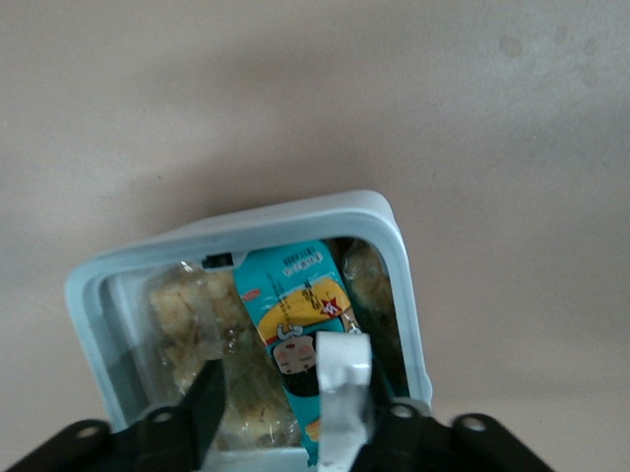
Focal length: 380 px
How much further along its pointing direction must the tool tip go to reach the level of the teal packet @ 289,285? That'd be 1.6 cm.
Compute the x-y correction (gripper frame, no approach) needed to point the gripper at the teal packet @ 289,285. The gripper should go 0.2 cm left and 3.6 cm up.
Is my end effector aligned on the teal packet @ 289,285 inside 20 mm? no
